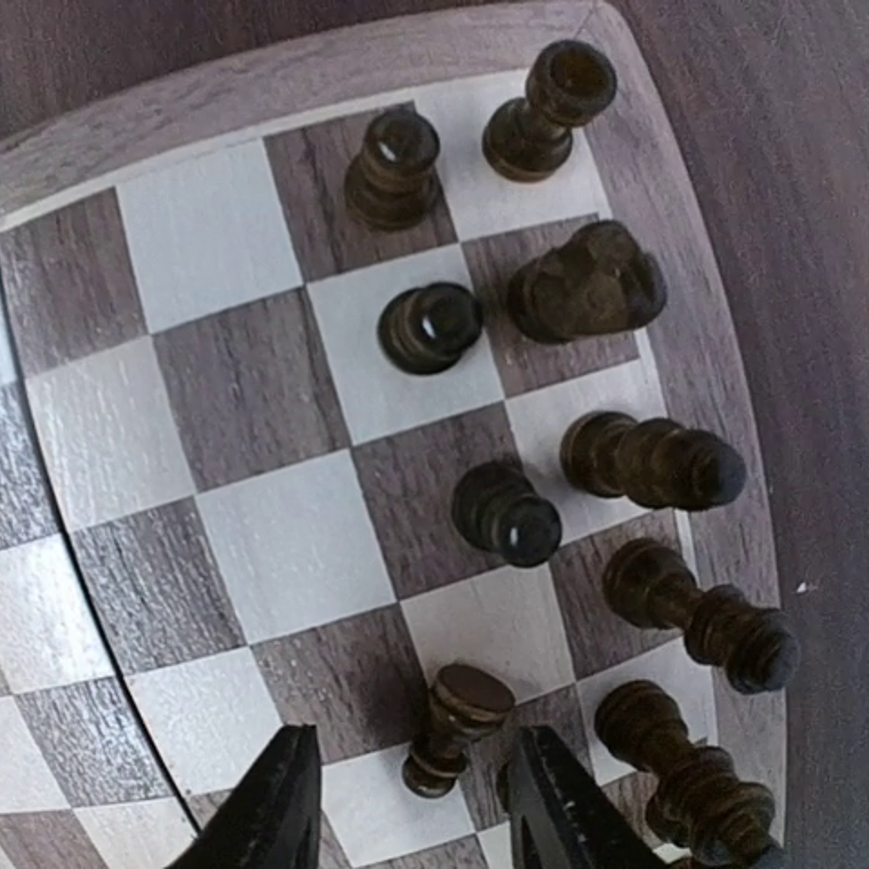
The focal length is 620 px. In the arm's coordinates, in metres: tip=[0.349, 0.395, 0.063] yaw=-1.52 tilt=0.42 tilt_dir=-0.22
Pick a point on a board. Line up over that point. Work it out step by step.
Board: at (136, 480)
Spot straight below the gripper: (402, 704)
Gap right in the image ≈ -0.049 m
Gap up in the image ≈ 0.047 m
Image right, in the arm's axes = (cos(yaw), sin(yaw)) = (cos(-1.52), sin(-1.52)) = (0.051, -0.999)
Image up, in the arm's axes = (-sin(yaw), cos(yaw)) = (0.999, 0.051)
Move = gap right · image right + gap up · image up = -0.049 · (0.051, -0.999) + 0.047 · (0.999, 0.051) = (0.044, 0.051) m
Target = tip + move = (0.349, 0.395) + (0.044, 0.051) = (0.393, 0.446) m
Length of the move = √(0.044² + 0.051²) = 0.067 m
Lined up before the move (within 0.02 m)? 0.067 ≥ 0.02, so no
